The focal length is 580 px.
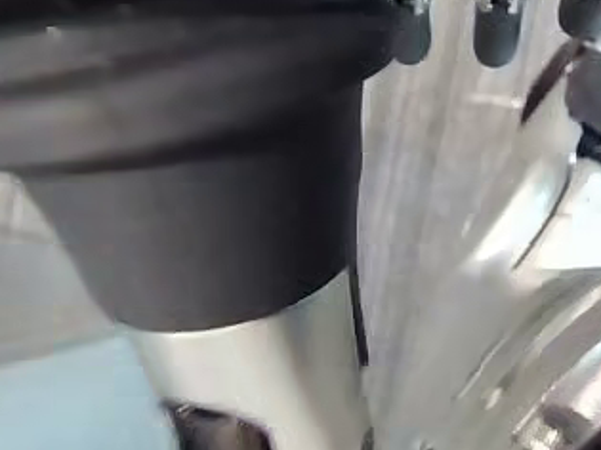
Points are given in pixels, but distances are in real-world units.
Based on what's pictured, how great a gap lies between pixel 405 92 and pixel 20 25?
1.866 feet

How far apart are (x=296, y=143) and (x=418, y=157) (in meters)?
0.54

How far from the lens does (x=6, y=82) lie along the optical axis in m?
0.06

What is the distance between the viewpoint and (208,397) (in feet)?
0.25

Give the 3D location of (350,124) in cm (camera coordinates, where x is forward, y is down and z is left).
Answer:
(6.5, -1.1, -0.6)

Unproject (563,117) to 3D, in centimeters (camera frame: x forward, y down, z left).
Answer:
(30.3, -6.1, -14.9)

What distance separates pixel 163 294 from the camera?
2.68 inches

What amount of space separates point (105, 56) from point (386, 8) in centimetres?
2.9

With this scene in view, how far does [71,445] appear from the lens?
0.38 meters

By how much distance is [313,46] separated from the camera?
0.181 ft

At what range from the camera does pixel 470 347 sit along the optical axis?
0.21 m

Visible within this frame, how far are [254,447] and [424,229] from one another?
1.709 feet

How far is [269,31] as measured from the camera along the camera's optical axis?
2.09 inches

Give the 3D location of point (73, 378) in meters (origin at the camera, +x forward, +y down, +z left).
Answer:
(0.376, 0.088, 0.129)

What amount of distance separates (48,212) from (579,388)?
0.385ft

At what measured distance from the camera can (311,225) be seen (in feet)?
0.22

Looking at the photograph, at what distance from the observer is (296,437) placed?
0.08m

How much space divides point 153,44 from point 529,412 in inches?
4.94
